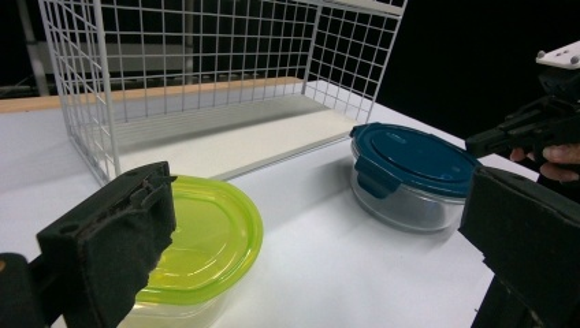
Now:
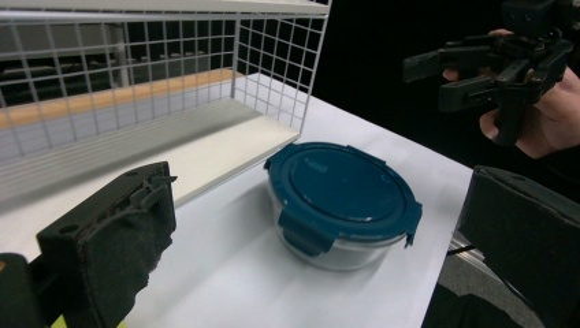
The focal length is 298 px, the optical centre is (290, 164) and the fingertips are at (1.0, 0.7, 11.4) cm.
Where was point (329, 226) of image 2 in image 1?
[404, 175]
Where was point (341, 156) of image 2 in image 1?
[417, 136]
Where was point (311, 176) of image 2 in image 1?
[391, 144]
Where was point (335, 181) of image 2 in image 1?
[412, 150]
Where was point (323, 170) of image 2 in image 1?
[402, 142]
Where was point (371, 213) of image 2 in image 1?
[443, 175]
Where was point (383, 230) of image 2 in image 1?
[456, 188]
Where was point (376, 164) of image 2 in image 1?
[448, 146]
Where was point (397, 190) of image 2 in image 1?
[469, 166]
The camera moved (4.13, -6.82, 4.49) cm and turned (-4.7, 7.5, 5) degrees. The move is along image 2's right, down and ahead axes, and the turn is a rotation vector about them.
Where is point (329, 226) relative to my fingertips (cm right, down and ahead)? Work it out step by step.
In image 1: (404, 175)
Lens distortion: small
Corrected for the turn = (404, 175) rotated by (4.7, -7.5, -5) degrees = (361, 143)
Parallax in y = 143 - 226 = -83 px
Pixels from centre = 143 - 164 = -21 px
Depth = (focal length × move down - pixels from centre × move ahead) / parallax = (298 × (-6.82) - (-21) × 4.49) / (-83) = (-2032.36 - (-94.29)) / (-83) = -1938.07 / (-83) = 23.4 cm
Right of the camera = (x - centre x) × depth / focal length = (329 - 290) × 23.4 / 298 = 3.1 cm
Down from the camera = (y - centre y) × depth / focal length = (226 - 164) × 23.4 / 298 = 4.9 cm
From the fingertips = (right, down, depth) - fingertips = (3.1, 4.9, 23.4) - (1.0, 0.7, 11.4) = (2.1, 4.2, 12.0) cm
Is that point where the fingertips would close? no
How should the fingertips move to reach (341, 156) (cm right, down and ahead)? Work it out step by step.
In image 1: (417, 136)
Lens distortion: small
Corrected for the turn = (417, 136) rotated by (4.7, -7.5, -5) degrees = (371, 104)
Parallax in y = 104 - 156 = -52 px
Pixels from centre = 104 - 164 = -60 px
Depth = (focal length × move down - pixels from centre × move ahead) / parallax = (298 × (-6.82) - (-60) × 4.49) / (-52) = (-2032.36 - (-269.4)) / (-52) = -1762.96 / (-52) = 33.9 cm
Right of the camera = (x - centre x) × depth / focal length = (341 - 290) × 33.9 / 298 = 5.8 cm
Down from the camera = (y - centre y) × depth / focal length = (156 - 164) × 33.9 / 298 = -0.9 cm
From the fingertips = (right, down, depth) - fingertips = (5.8, -0.9, 33.9) - (1.0, 0.7, 11.4) = (4.8, -1.6, 22.5) cm
Is that point where the fingertips would close? no
